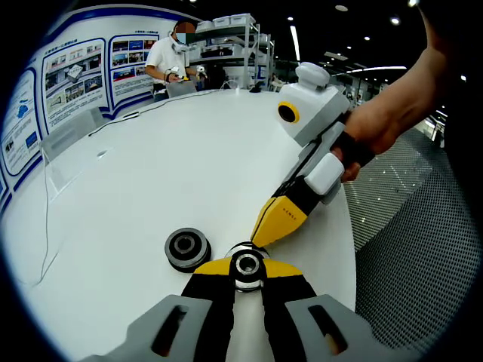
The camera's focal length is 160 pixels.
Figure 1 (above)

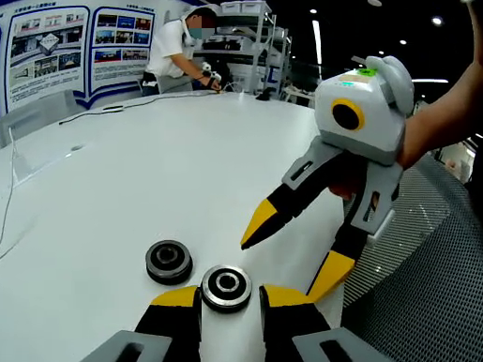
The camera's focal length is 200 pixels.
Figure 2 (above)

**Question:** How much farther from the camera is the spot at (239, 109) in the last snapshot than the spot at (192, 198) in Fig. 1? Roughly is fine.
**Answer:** 71 centimetres

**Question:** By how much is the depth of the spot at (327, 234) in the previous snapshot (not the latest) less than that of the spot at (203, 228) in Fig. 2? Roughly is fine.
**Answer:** 6 centimetres

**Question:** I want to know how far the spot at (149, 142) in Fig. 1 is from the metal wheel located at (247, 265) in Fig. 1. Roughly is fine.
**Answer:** 40 centimetres

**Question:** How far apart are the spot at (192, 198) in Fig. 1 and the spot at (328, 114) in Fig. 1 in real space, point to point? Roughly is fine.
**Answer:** 19 centimetres

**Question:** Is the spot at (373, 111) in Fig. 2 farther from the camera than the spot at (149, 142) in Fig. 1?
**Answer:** No

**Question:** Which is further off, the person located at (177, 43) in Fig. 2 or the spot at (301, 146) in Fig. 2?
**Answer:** The person located at (177, 43) in Fig. 2

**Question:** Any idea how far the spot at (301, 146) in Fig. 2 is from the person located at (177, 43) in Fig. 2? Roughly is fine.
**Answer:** 131 centimetres

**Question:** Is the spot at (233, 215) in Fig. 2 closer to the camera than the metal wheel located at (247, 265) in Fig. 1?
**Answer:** No

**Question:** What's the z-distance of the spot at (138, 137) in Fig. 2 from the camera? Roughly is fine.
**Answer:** 46 centimetres

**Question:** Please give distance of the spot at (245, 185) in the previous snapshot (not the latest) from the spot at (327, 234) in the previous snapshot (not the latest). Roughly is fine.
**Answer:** 13 centimetres

